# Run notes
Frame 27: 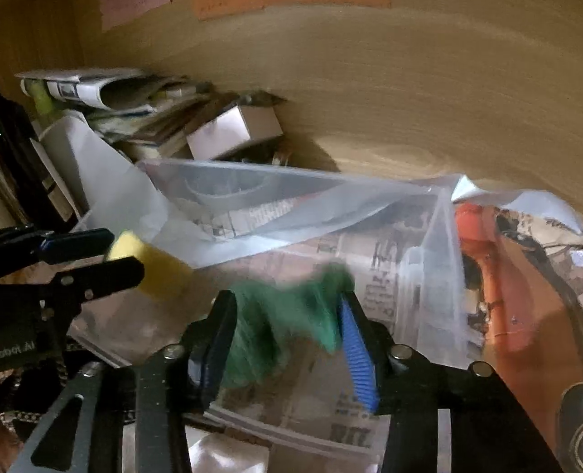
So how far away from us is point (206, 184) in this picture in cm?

24.4cm

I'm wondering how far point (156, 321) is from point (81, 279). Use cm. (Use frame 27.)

10.3cm

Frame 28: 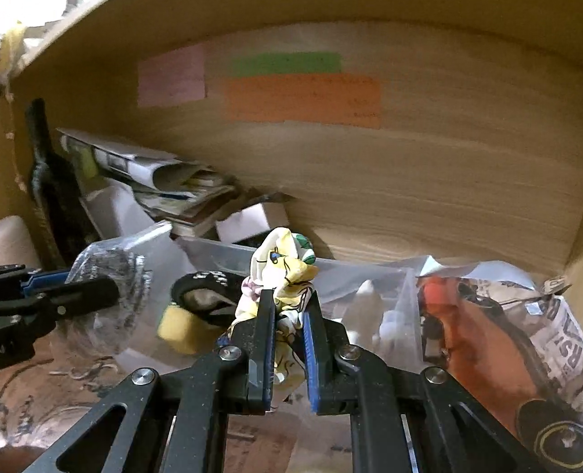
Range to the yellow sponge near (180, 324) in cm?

21.6cm

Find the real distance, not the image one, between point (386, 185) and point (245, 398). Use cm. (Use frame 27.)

16.8cm

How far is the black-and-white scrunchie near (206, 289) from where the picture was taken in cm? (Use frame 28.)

22.7cm

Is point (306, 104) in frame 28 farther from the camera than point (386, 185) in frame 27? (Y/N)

Y

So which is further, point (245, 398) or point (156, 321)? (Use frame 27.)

point (156, 321)

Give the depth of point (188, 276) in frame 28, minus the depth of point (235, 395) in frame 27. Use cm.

7.2cm

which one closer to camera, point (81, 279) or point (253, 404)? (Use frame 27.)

point (81, 279)

